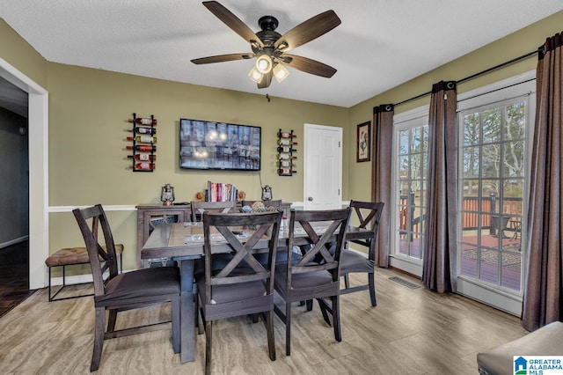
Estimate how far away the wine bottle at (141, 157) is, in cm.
351.6
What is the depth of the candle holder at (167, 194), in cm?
351.5
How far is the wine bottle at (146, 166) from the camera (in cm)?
352.7
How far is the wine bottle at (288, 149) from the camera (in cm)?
437.1
